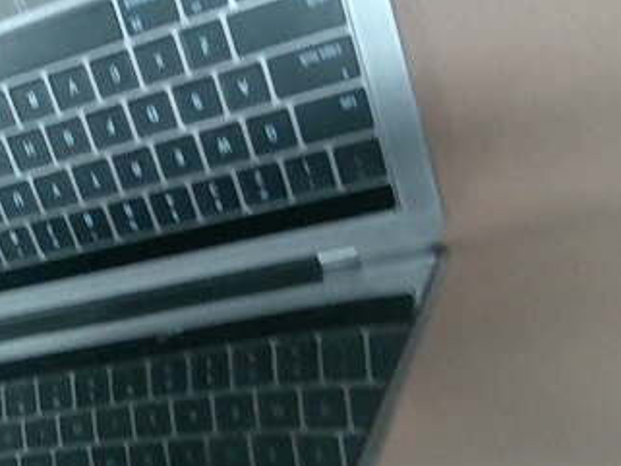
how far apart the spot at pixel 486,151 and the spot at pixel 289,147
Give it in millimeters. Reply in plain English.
distance from the spot at pixel 486,151 to the spot at pixel 289,147 is roughly 70 mm

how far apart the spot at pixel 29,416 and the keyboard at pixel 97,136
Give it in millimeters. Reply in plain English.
distance from the spot at pixel 29,416 to the keyboard at pixel 97,136 is roughly 109 mm

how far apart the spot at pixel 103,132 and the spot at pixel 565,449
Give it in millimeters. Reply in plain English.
distance from the spot at pixel 103,132 to the spot at pixel 565,449 is roughly 221 mm

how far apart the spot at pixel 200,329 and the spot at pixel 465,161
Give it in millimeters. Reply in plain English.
distance from the spot at pixel 200,329 to the spot at pixel 465,161 is roughly 115 mm

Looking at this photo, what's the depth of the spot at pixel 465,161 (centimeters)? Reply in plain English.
Measured from the camera, the spot at pixel 465,161 is 27.4 cm away.

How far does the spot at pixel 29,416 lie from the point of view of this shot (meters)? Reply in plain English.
Along the camera's viewing axis, the spot at pixel 29,416 is 0.244 m out.

